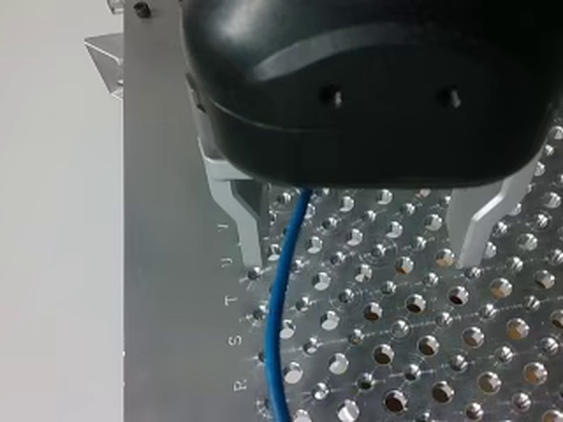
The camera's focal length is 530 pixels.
lens-to-point at <412, 364> distance (centimeters) = 22.3
the point at <421, 359> z-depth (centimeters) = 22.4
depth order the point at <488, 305> vs the point at <101, 206> - farther = point at <101, 206>
sensor-to-point at <428, 220> distance (centimeters) = 25.9
distant one of the point at <159, 403>, the point at <166, 23> = point at <166, 23>
